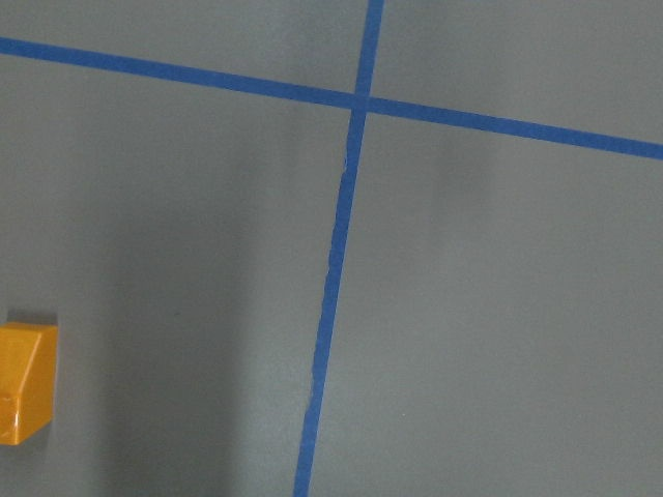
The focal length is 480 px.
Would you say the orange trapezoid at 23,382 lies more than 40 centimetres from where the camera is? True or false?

False

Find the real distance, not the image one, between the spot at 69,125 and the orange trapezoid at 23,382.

Estimated: 15.9 centimetres.

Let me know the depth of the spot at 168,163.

It's roughly 30.8 centimetres from the lens.

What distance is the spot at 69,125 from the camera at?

About 30.4 centimetres.

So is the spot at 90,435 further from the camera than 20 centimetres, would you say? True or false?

True

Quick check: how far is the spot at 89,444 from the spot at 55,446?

2.2 centimetres or so.

